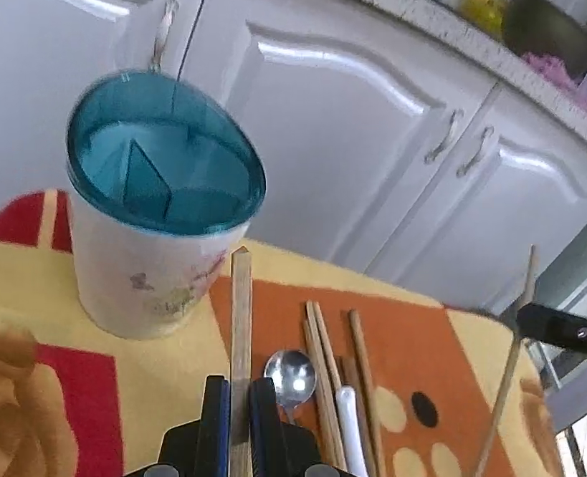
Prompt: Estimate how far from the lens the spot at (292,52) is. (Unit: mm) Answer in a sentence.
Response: The spot at (292,52) is at a depth of 567 mm.

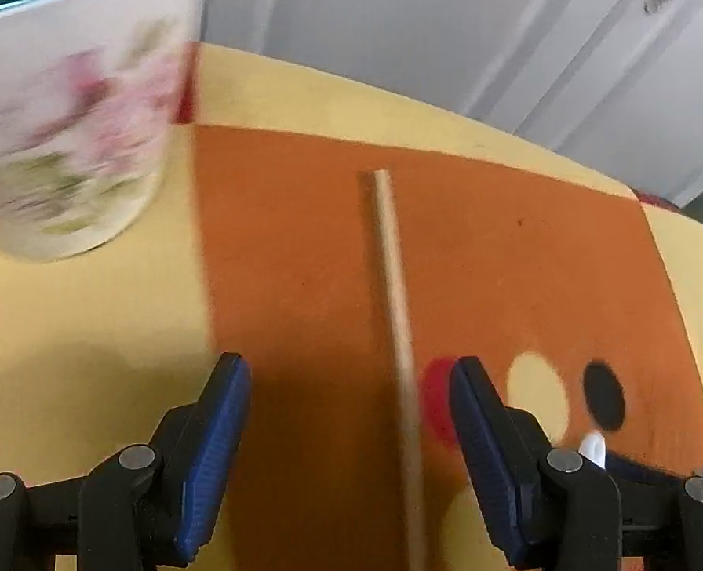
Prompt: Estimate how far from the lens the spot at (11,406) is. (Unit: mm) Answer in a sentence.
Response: The spot at (11,406) is at a depth of 127 mm.

